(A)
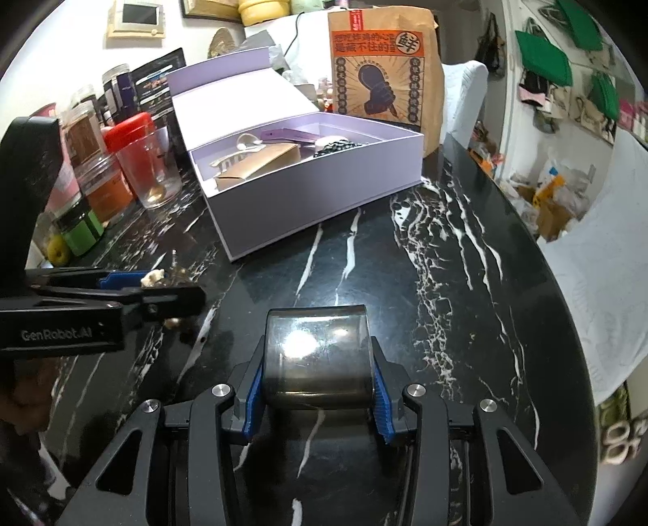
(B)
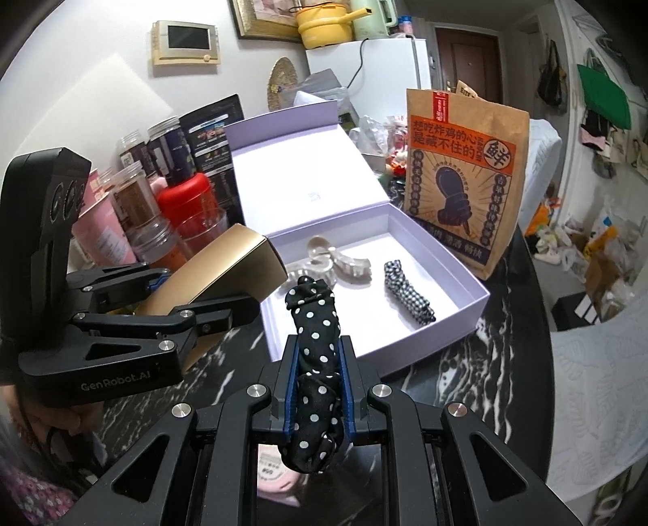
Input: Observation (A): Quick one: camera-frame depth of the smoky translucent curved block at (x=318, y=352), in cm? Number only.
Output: 9.3
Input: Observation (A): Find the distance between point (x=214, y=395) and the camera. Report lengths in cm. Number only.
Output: 7.2
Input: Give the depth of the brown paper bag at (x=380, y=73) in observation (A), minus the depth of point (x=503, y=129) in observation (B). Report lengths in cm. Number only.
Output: 8.0
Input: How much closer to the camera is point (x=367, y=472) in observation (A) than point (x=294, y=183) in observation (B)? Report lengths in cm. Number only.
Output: 29.4
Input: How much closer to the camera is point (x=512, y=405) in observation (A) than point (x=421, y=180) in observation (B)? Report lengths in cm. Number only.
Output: 20.6
